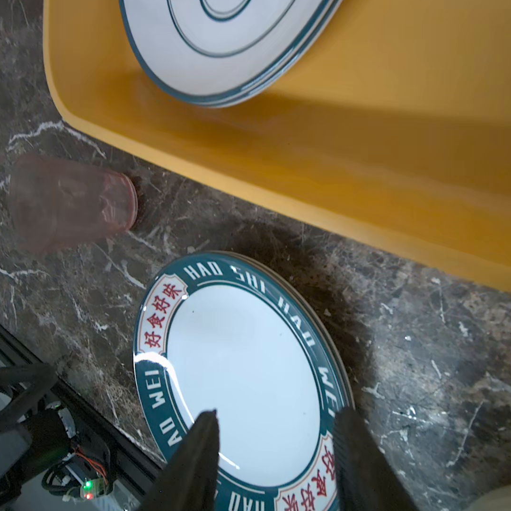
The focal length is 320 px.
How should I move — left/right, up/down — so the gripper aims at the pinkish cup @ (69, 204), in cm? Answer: left by 16.1cm; up by 0.2cm
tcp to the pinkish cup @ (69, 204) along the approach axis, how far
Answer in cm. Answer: approximately 17.7cm
